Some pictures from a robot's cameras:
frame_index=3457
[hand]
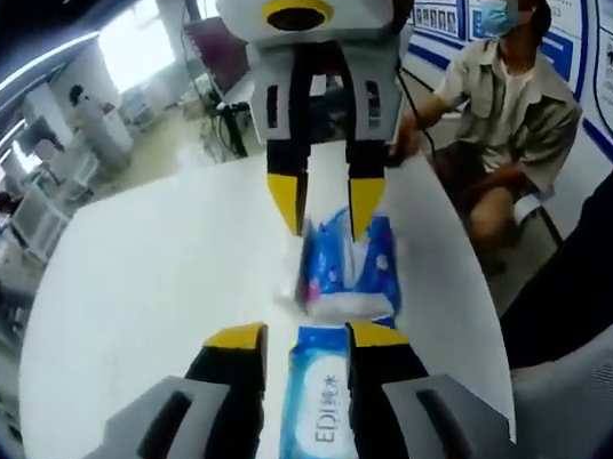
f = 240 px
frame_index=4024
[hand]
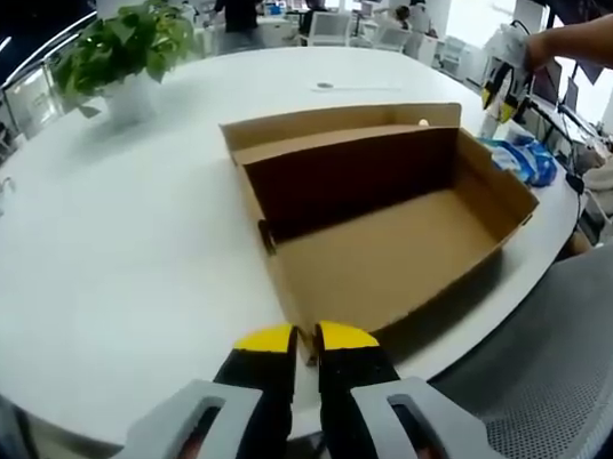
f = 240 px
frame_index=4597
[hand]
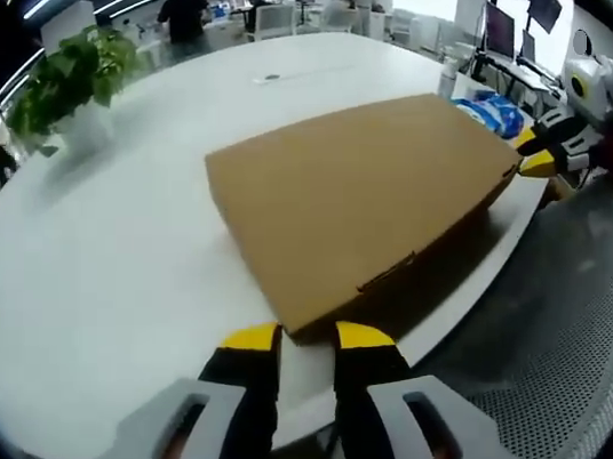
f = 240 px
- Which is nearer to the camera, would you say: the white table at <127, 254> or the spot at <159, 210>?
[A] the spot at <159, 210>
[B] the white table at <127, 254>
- B
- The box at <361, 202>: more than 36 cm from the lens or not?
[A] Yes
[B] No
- B
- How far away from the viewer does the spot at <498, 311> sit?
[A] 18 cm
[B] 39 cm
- A
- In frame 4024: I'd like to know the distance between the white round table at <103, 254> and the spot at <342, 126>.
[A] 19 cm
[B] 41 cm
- B
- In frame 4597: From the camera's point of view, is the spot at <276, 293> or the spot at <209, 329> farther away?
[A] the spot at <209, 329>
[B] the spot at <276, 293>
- A
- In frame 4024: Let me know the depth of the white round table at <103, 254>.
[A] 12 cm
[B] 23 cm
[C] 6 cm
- B
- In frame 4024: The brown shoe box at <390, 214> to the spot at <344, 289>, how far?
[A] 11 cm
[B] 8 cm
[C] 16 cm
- A
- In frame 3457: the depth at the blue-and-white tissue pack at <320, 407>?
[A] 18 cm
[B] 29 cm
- A
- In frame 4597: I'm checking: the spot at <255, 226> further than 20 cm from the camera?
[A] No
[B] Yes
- A
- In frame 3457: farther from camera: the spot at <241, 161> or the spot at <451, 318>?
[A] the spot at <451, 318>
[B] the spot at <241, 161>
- B
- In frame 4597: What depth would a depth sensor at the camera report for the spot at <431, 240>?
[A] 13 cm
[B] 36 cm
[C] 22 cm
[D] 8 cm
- A
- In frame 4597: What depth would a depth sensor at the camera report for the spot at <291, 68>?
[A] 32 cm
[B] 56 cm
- B
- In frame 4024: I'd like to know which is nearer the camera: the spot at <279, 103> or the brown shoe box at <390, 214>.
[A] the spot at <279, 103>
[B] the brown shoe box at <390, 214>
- B
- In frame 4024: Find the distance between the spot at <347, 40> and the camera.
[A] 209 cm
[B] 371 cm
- A
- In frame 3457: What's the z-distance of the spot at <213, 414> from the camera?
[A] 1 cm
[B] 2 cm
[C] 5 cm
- C
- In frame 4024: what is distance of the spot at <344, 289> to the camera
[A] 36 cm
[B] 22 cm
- B
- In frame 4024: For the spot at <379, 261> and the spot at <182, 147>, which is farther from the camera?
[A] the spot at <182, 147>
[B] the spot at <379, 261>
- A
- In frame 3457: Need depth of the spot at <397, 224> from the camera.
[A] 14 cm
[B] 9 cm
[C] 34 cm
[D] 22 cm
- C
